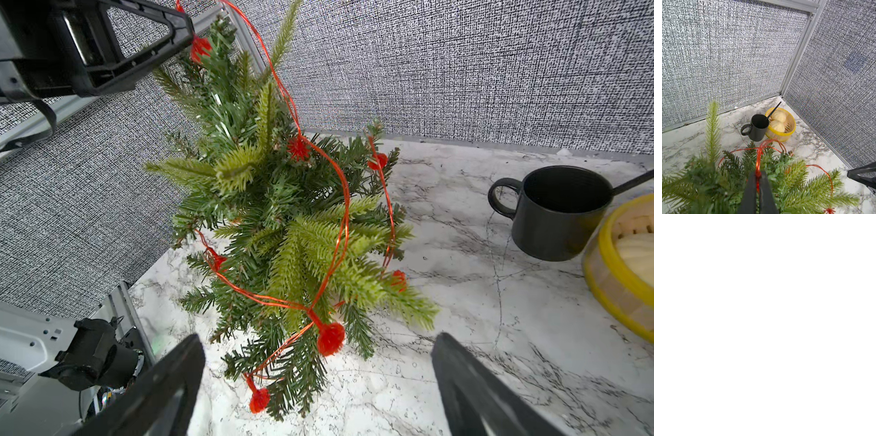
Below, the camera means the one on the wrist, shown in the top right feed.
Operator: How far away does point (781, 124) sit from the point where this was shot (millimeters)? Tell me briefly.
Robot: The z-distance from the camera to point (781, 124) is 583 mm.
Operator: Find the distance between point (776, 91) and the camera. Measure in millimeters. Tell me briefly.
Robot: Point (776, 91) lies at roughly 882 mm from the camera.
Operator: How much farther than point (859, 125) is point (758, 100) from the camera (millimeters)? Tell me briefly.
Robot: Compared with point (859, 125), point (758, 100) is farther from the lens by 137 mm.
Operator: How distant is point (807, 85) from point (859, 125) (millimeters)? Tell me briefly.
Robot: The 3D distance between point (859, 125) and point (807, 85) comes to 312 mm.
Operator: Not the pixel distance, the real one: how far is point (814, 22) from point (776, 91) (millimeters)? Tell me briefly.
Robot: Measured point to point, point (814, 22) and point (776, 91) are 421 mm apart.
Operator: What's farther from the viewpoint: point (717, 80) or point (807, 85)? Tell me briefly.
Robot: For point (717, 80) versus point (807, 85), the deeper object is point (807, 85).
